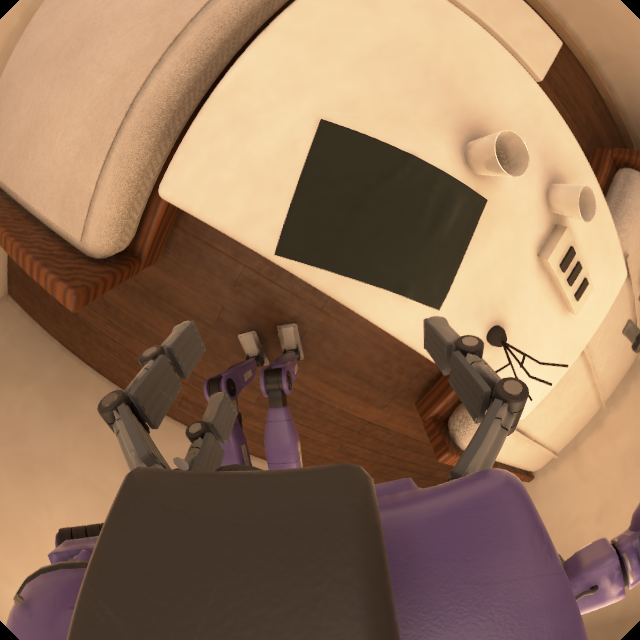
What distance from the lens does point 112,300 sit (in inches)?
45.97

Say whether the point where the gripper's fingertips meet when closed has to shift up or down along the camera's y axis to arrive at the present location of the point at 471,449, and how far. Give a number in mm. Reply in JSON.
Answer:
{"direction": "down", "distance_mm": 20}

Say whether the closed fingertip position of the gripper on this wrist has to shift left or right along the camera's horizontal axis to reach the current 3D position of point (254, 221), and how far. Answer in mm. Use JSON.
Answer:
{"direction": "left", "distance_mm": 96}

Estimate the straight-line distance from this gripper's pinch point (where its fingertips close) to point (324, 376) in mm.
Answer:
1294

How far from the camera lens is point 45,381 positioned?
101.4cm

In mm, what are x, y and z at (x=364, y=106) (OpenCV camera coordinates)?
(65, -310, 293)

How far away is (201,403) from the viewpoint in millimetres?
1492

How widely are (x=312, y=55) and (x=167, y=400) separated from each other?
45.6 cm

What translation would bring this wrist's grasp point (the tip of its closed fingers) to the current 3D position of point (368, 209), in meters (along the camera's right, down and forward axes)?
(0.074, -0.183, 0.211)

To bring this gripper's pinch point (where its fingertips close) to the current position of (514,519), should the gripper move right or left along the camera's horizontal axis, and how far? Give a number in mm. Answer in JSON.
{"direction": "right", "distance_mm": 32}

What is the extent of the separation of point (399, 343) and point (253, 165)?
46.66 inches

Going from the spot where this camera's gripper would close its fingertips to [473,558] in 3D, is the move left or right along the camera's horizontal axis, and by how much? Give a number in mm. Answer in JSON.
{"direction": "right", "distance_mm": 23}

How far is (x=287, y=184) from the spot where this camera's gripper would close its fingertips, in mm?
292

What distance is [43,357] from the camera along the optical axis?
1.10 m

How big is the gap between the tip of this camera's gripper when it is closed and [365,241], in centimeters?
28.0

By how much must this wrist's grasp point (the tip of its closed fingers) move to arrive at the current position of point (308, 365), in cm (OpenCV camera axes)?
(-5.9, 22.0, 122.6)

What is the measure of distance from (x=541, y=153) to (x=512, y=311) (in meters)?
0.33

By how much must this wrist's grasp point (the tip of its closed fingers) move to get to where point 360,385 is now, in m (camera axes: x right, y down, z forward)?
(0.231, 0.350, 1.301)

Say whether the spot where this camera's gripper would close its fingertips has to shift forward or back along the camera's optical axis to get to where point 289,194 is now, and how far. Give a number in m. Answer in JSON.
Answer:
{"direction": "forward", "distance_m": 0.199}

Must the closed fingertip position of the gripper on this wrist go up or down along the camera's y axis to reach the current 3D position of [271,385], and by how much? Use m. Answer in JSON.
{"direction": "down", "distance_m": 0.185}
